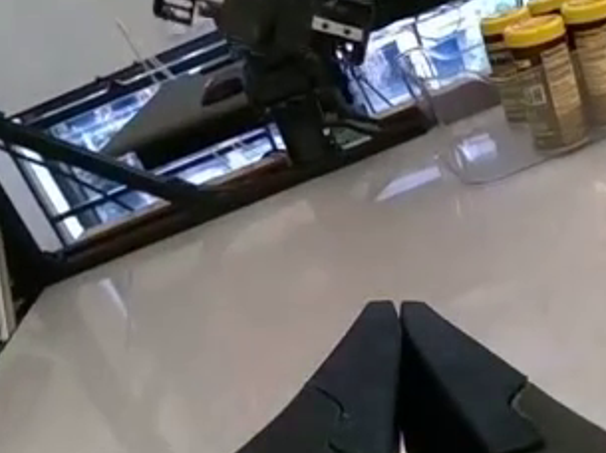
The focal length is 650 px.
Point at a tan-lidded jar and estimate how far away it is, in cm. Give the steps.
Location: (535, 36)
Endpoints: (531, 18), (566, 149)
Apparent span = sqrt((566 - 531)**2 + (149 - 18)**2) = 136 px
Actual span ~ 11.4 cm
Distance from the camera = focal length * actual span / apparent span = 650 * 11.4 / 136 = 54.5 cm
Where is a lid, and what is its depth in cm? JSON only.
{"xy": [589, 8], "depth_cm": 52.6}
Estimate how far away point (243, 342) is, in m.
0.48
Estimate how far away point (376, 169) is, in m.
0.72
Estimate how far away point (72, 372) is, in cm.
53.9
